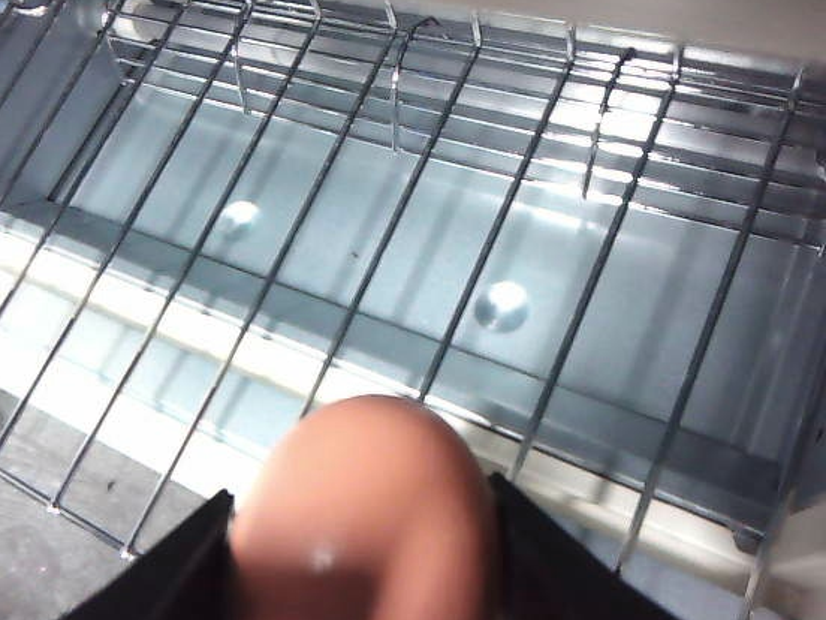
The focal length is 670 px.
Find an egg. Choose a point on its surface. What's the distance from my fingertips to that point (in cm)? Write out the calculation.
Where the fingertips would meet: pixel (364, 498), depth ≈ 12.3 cm
Egg: pixel (362, 539), depth ≈ 8.6 cm
Forward = object depth − fingertip depth = 8.6 − 12.3 = -3.7 cm
Right of the fingertips ≈ -0.1 cm
Down from the fingertips ≈ -0.4 cm
Total distance = √(forward² + right² + down²) = √((-3.7)² + (-0.1)² + (-0.4)²) = 3.7 cm
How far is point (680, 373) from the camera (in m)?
0.184
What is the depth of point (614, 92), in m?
0.210
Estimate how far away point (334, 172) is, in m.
0.242
